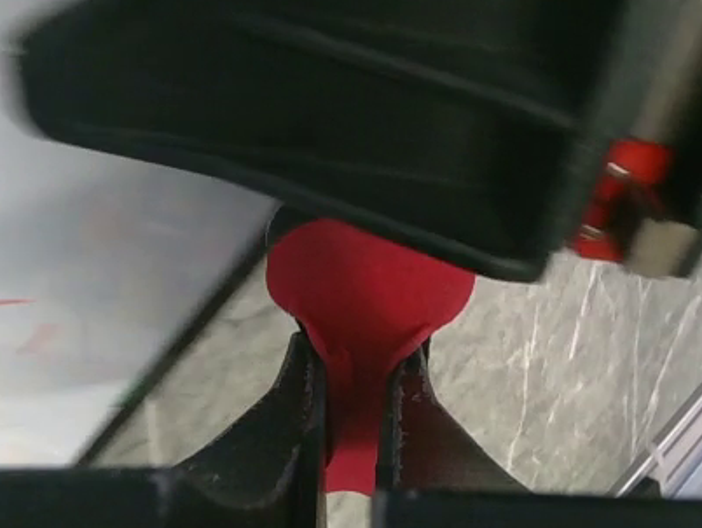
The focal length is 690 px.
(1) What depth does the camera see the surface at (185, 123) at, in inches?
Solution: Somewhere near 3.9 in.
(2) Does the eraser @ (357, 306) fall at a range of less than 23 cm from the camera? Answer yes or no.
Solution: yes
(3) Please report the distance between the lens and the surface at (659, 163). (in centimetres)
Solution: Estimated at 9.0 cm.
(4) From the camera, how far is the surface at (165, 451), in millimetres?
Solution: Estimated at 283 mm.
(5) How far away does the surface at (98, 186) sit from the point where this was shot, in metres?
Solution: Approximately 0.247 m.
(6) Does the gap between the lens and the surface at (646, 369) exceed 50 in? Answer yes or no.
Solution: no
